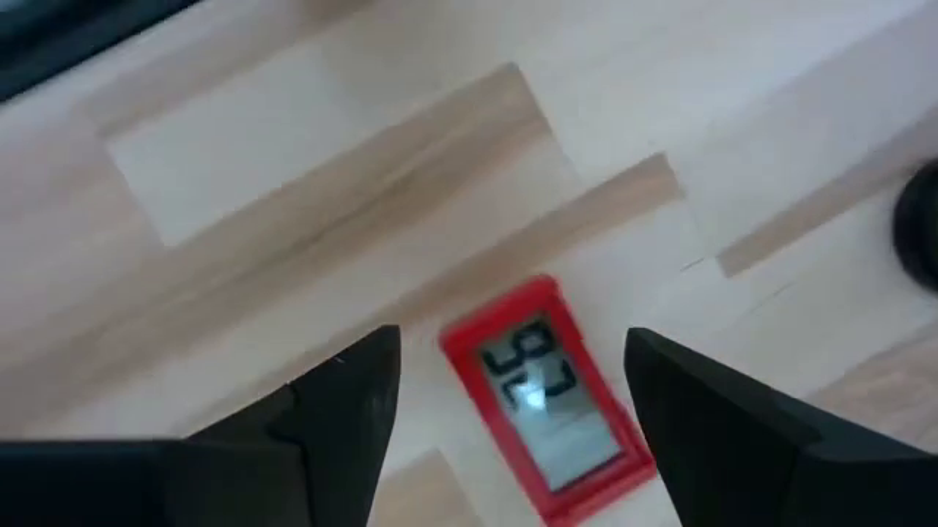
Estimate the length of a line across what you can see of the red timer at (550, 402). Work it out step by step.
Real size ≈ 3.5 cm
Endpoints: (494, 435), (599, 375)
Size in pixels = √((599 - 494)² + (435 - 375)²) = 121 px
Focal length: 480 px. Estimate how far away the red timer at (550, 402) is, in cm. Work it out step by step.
Depth = focal length × real size / size in pixels = 480 × 3.5 / 121 = 13.9 cm
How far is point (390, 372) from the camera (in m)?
0.09
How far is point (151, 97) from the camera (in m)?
0.13
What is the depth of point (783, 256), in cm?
14.2
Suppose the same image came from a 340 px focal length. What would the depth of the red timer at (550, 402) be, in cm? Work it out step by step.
Depth = focal length × real size / size in pixels = 340 × 3.5 / 121 = 9.8 cm
